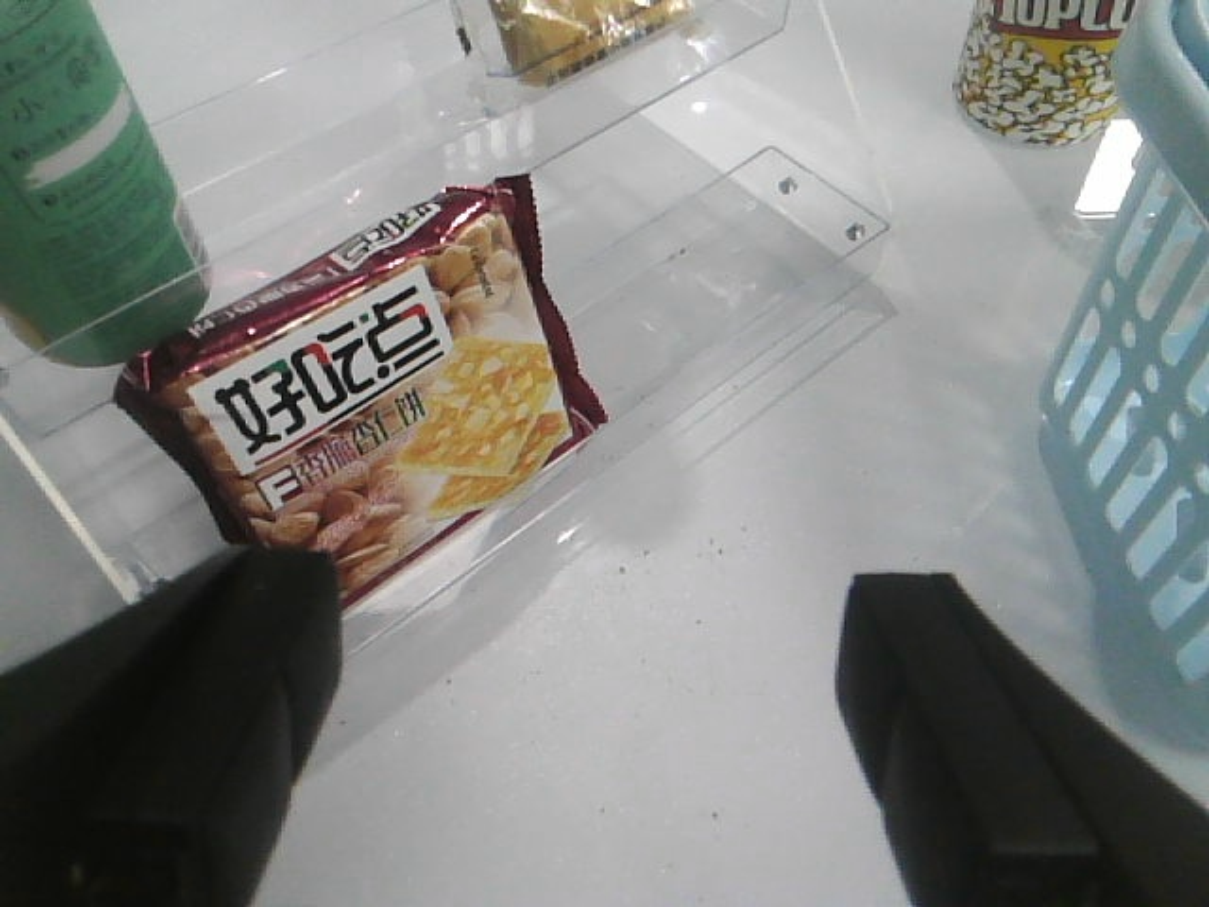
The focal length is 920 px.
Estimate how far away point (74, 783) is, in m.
0.071
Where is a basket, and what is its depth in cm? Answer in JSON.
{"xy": [1126, 382], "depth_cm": 32.7}
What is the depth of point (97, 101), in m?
0.250
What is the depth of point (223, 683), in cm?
8.4
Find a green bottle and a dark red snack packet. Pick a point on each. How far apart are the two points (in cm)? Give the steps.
Green bottle: pixel (99, 235), depth ≈ 26.8 cm
Dark red snack packet: pixel (371, 397), depth ≈ 30.5 cm
Difference across the image ≈ 8.2 cm
Depth difference = 30.5 − 26.8 = 3.7 cm
Distance = √(difference across the image² + depth difference²) = √(8.2² + 3.7²) = 9.0 cm
